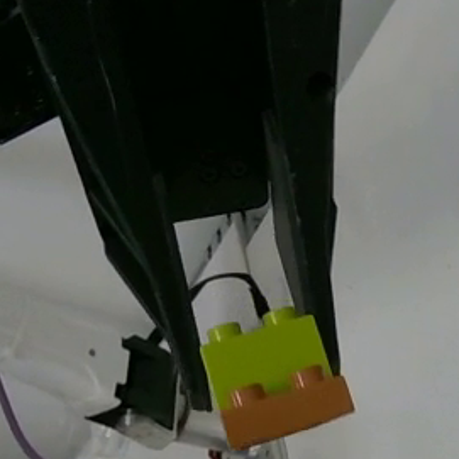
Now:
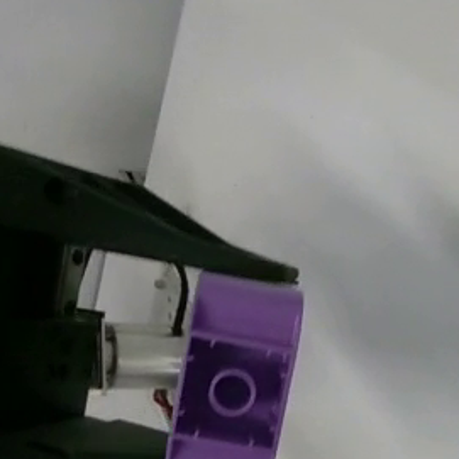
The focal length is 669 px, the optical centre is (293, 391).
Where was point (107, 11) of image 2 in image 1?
hidden
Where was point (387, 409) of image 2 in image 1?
out of view
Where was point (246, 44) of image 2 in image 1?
[400, 157]
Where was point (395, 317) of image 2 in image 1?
out of view
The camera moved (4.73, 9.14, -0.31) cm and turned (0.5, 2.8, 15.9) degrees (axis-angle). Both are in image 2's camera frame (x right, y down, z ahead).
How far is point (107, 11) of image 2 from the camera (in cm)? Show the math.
In image 1: hidden, so can't triangulate
Depth by eye ≈ 75.6 cm
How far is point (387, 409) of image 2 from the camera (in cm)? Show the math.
In image 1: out of view, so can't triangulate
Depth by eye ≈ 41.5 cm
